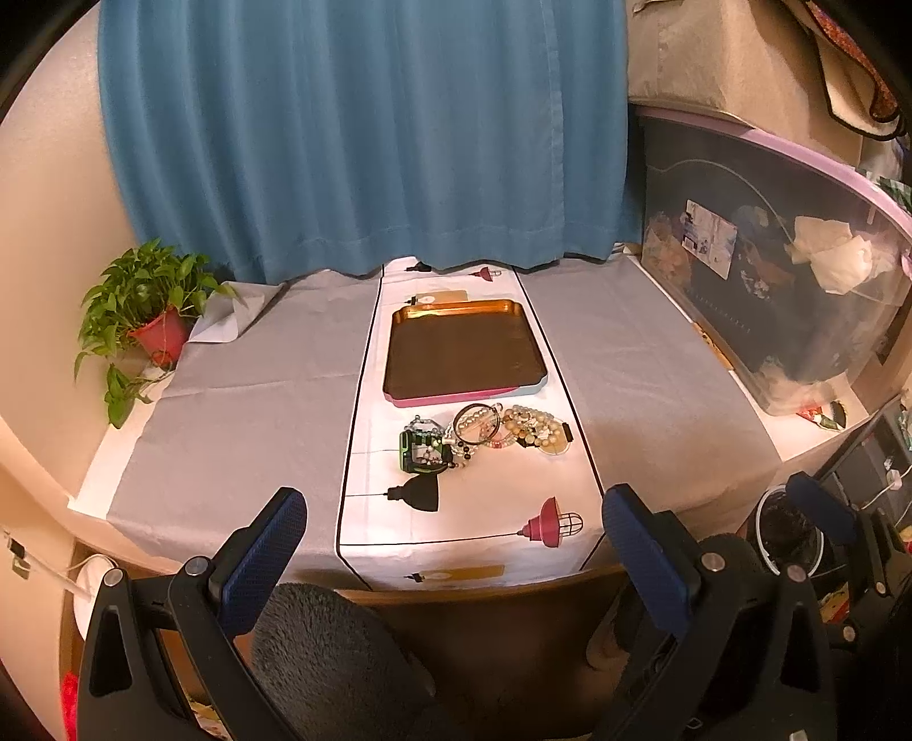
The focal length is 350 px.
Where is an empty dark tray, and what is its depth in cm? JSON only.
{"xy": [465, 354], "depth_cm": 59.3}
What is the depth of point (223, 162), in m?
0.548
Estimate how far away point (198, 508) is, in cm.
39.8
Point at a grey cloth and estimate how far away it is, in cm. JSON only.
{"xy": [245, 393], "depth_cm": 57.0}
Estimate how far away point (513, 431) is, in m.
0.461
